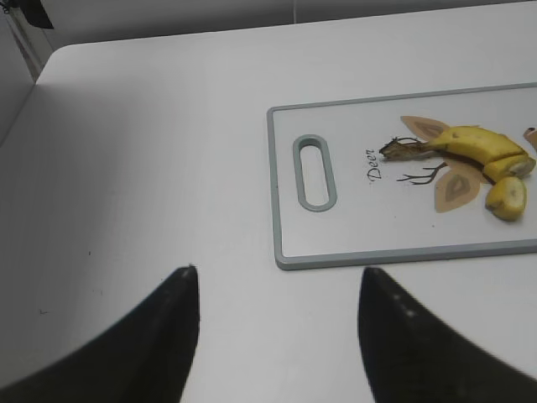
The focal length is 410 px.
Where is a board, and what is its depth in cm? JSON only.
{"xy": [375, 217], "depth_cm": 40.4}
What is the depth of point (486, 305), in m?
0.35
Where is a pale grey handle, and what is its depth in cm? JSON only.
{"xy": [306, 140], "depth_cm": 48.2}
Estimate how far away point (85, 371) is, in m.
0.07
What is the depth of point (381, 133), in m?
0.48
